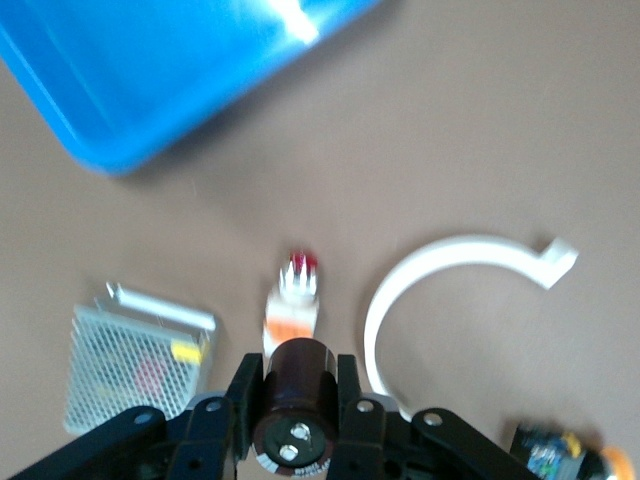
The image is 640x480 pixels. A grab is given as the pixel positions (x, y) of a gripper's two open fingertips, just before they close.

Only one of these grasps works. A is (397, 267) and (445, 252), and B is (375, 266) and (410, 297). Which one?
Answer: B

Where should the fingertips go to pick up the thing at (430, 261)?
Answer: [[403, 246], [432, 280]]

